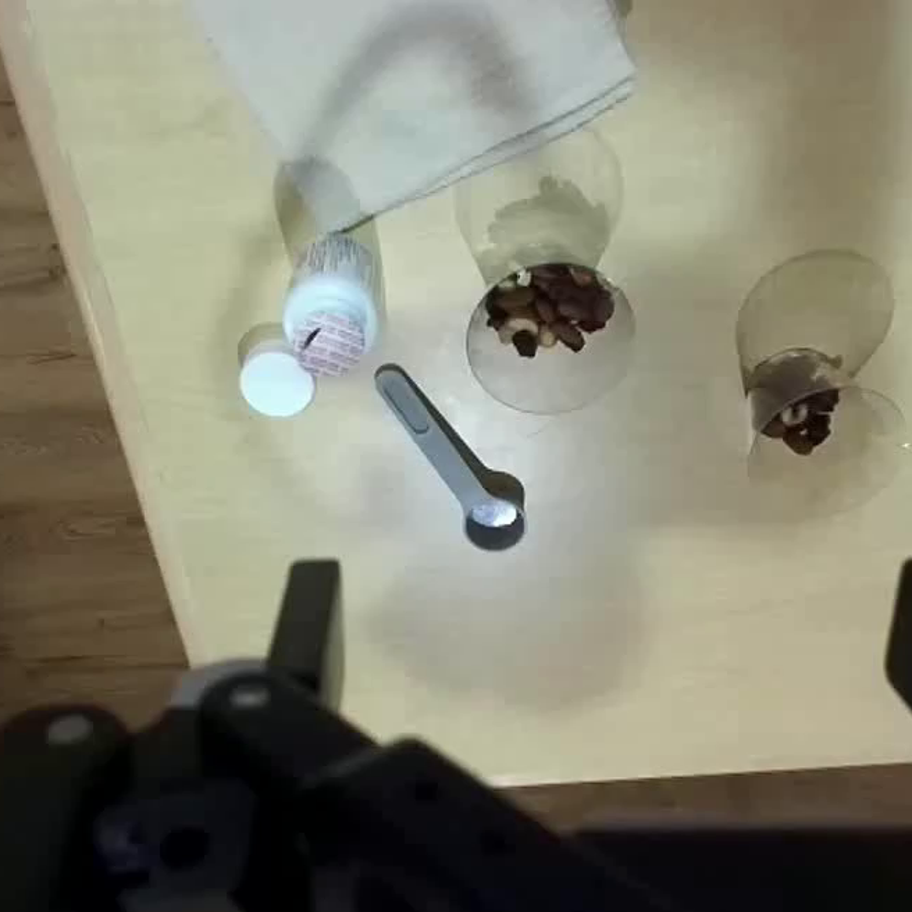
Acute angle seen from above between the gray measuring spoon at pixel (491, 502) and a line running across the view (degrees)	62
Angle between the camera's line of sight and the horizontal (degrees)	56
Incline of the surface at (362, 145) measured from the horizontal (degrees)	4
